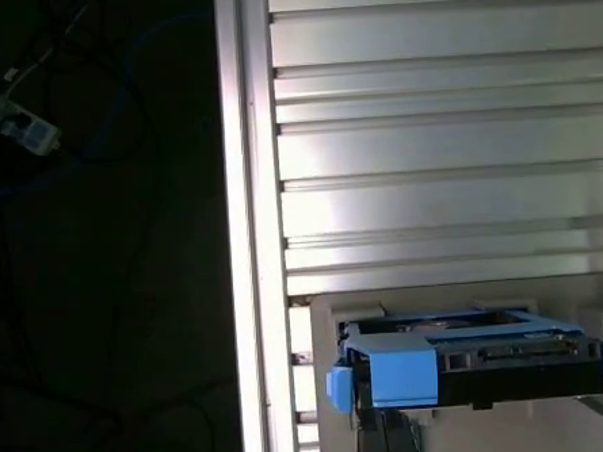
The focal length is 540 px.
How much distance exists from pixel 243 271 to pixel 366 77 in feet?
0.526

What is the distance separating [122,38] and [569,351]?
49.60 inches

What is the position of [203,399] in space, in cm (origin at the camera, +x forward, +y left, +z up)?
(120.7, 21.4, -38.6)

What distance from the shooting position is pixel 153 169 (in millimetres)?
1235

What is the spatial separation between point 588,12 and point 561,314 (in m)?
0.216

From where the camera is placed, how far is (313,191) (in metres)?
0.374

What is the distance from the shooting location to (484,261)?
0.362m

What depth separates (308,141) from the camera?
0.376m

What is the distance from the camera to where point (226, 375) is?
1.204 meters

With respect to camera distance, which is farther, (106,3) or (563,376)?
(106,3)

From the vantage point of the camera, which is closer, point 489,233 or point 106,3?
point 489,233

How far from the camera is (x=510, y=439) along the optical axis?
1.146 feet

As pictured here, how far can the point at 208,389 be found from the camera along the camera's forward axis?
120.7 cm

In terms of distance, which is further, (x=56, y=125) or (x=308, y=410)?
(x=56, y=125)

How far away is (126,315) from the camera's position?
48.25 inches

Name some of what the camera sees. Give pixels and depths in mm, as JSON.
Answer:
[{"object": "disk", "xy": [512, 370], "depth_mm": 207}]

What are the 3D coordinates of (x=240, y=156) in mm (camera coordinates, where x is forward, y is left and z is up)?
(376, 41, 48)

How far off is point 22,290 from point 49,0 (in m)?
0.659
